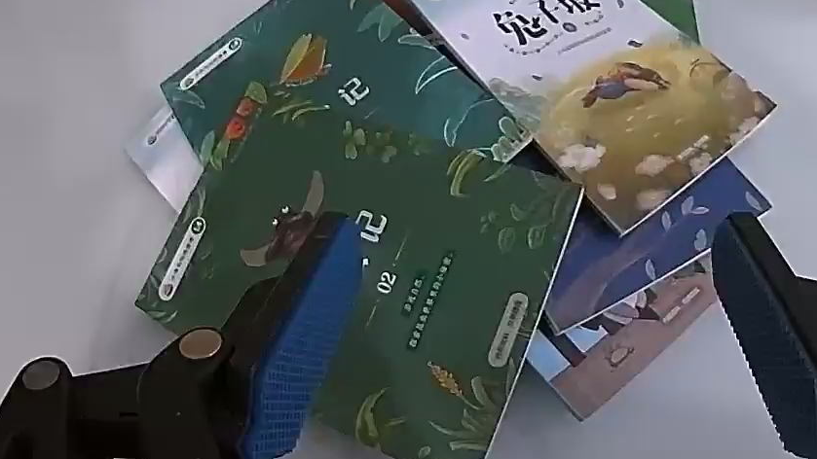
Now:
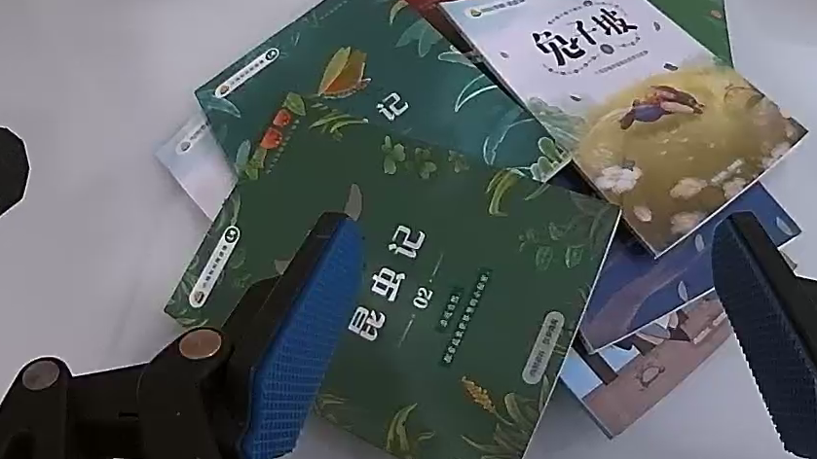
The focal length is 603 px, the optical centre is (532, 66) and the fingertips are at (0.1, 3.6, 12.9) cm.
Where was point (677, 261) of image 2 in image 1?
[644, 239]
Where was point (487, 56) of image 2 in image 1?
[447, 38]
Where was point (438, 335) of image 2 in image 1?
[403, 319]
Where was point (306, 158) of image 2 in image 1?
[268, 147]
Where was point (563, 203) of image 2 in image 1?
[525, 183]
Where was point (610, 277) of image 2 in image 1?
[574, 257]
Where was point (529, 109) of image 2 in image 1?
[490, 89]
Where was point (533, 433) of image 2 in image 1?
[500, 417]
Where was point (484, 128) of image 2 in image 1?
[444, 110]
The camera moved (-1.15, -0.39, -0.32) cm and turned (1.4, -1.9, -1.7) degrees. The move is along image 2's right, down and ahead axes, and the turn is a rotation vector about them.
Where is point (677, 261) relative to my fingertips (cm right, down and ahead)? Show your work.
Match in image 1: (644, 239)
Lens distortion: too large to triangulate
Depth ≈ 31.2 cm
Right of the camera ≈ 7.9 cm
Down from the camera ≈ 10.7 cm
From the fingertips = (right, down, depth) − fingertips = (7.9, 10.7, 31.2) − (0.1, 3.6, 12.9) = (7.8, 7.1, 18.3) cm
Would the fingertips close on that exact spot? no
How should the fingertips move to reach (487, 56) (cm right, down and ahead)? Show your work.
Match in image 1: (447, 38)
Lens distortion: small
With the camera's turn undone = (447, 38) rotated by (-1.4, 1.9, 1.7) degrees = (468, 51)
Disparity in x = 468 − 487 = -19 px
Pixels from centre = 468 − 532 = -64 px
Depth = (focal length × move right − pixels from centre × move ahead) ÷ disparity = (603 × (-1.15) − (-64) × (-0.32)) ÷ (-19) = (-693.45 − 20.48) ÷ (-19) = -713.93 ÷ (-19) = 37.6 cm
Right of the camera = (x − centre x) × depth ÷ focal length = (487 − 532) × 37.6 ÷ 603 = -2.8 cm
Down from the camera = (y − centre y) × depth ÷ focal length = (56 − 66) × 37.6 ÷ 603 = -0.6 cm
From the fingertips = (right, down, depth) − fingertips = (-2.8, -0.6, 37.6) − (0.1, 3.6, 12.9) = (-2.9, -4.2, 24.7) cm
Would the fingertips close on that exact spot? no
